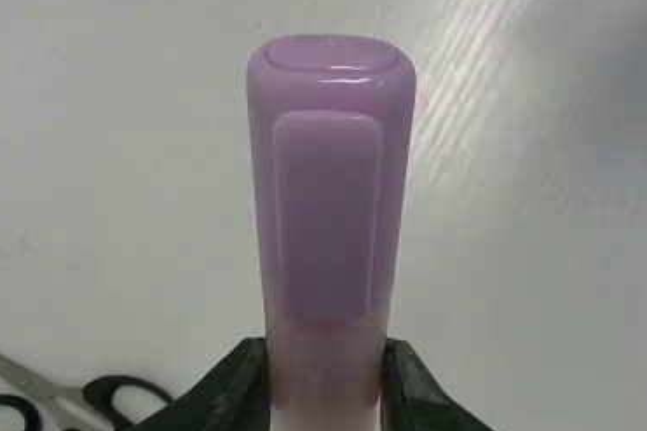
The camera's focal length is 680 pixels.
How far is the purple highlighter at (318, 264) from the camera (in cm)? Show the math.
True span ≈ 2.1 cm
Endpoints: (260, 264), (395, 264)
Apparent span = 395 - 260 = 135 px
Depth = focal length × true span / apparent span = 680 × 2.1 / 135 = 10.6 cm
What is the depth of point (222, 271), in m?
0.306
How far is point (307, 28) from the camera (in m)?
0.298
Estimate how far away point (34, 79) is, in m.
0.306
